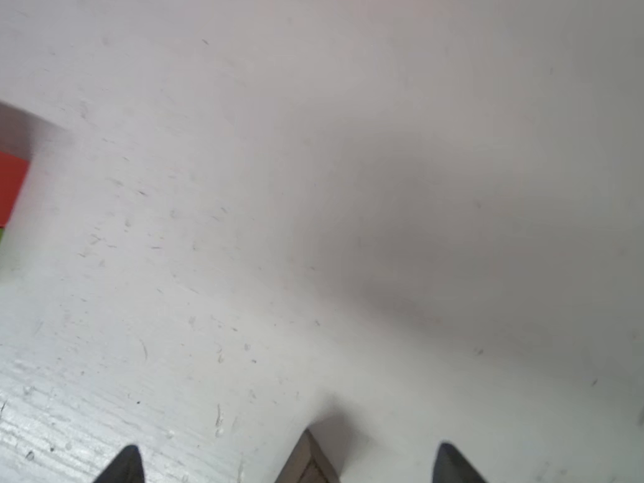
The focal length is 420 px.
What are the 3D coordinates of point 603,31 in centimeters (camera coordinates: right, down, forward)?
(13.8, -9.7, 21.5)

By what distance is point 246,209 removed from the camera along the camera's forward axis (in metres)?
0.190

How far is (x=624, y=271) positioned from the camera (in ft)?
0.694

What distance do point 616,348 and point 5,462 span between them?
10.99 inches

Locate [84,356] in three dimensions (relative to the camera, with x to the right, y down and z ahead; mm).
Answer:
(-105, 47, 178)

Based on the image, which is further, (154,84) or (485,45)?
(485,45)

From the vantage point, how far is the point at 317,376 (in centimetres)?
19.1

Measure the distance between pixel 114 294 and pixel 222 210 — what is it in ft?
0.193

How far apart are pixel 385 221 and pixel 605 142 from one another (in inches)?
4.50

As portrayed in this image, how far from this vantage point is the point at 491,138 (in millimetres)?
206

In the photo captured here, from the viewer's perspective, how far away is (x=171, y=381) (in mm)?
183

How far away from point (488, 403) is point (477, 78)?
142mm

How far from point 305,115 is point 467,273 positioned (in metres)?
0.102

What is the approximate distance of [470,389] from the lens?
0.200 meters

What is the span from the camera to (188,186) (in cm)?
18.6

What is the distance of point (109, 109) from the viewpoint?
0.183 meters

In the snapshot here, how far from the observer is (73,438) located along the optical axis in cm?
17.7

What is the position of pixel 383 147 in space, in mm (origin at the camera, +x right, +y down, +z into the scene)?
(28, -42, 199)

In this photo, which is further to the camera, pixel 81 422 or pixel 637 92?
pixel 637 92

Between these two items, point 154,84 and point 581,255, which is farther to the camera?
point 581,255

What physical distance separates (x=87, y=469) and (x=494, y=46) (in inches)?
10.24
